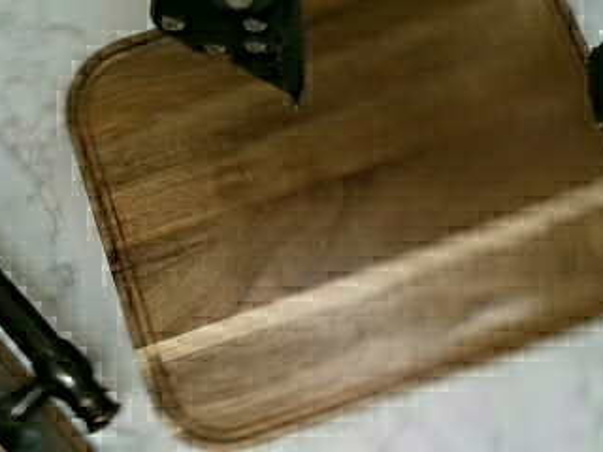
* **the cutting board at (362, 236) camera range (millimeters):** 426
* **the surface at (115, 309) depth estimate (millimeters):** 436
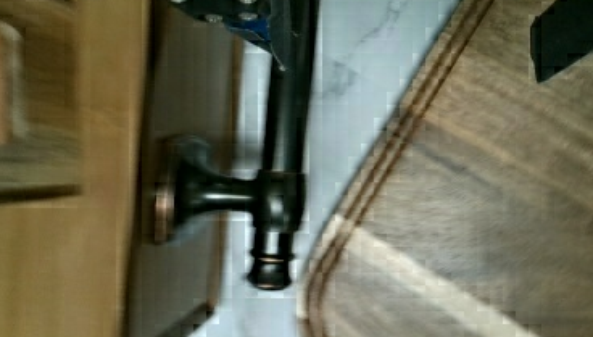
* **the handle at (284, 129) camera range (millimeters):** 228
* **the cutting board at (493, 216) depth estimate (millimeters):** 276
